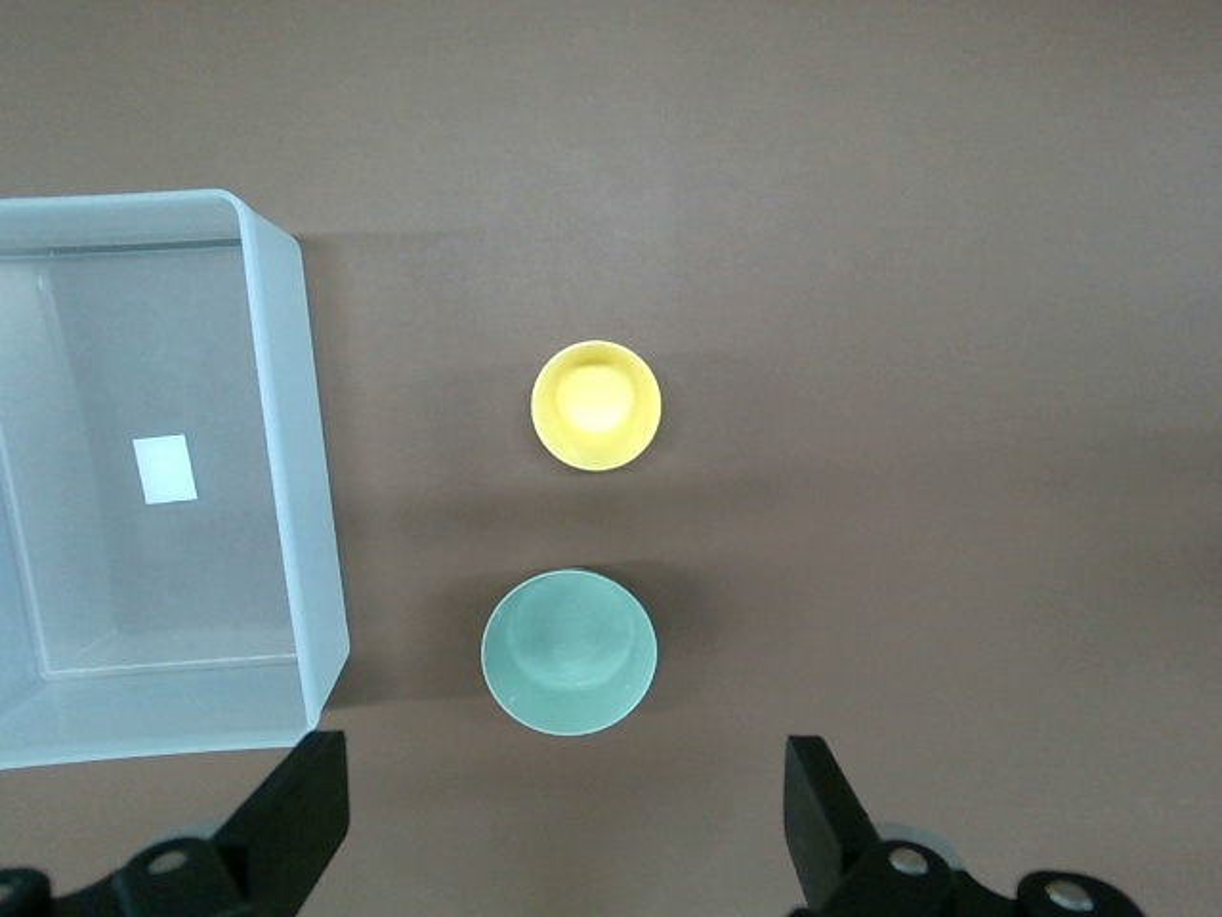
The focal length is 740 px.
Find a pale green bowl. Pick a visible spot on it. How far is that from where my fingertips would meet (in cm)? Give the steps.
Where the fingertips would meet: pixel (570, 746), depth ~ 16.4 cm
Pale green bowl: pixel (569, 644), depth ~ 55.2 cm
Ahead = object depth - fingertip depth = 55.2 - 16.4 = 38.8 cm
Right of the fingertips ~ -2.5 cm
Down from the fingertips ~ 7.0 cm
Total distance = sqrt(ahead**2 + right**2 + down**2) = sqrt(38.8**2 + (-2.5)**2 + 7.0**2) = 39.5 cm
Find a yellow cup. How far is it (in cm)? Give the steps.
Location: (596, 400)
Opposite edges: (595, 341), (595, 470)
Span in the image = 470 - 341 = 129 px
Real span ~ 8.8 cm
Distance = focal length * real span / span in the image = 740 * 8.8 / 129 = 50.5 cm
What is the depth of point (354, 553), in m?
0.532
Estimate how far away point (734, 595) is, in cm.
55.5
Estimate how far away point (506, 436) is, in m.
0.523
